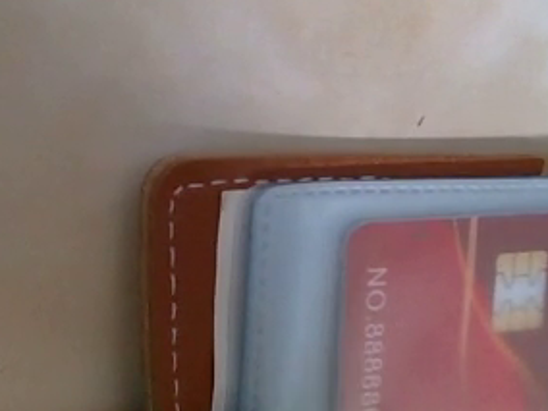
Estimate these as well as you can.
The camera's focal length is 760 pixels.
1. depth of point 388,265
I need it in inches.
The depth is 3.8 in.
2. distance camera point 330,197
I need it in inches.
About 3.6 in from the camera.
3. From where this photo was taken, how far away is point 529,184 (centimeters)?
The camera is 10.3 cm from point 529,184.
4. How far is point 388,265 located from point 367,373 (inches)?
Close to 0.5 in.
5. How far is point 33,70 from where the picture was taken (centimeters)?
That's 7.8 cm.
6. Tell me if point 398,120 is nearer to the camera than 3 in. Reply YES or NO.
NO
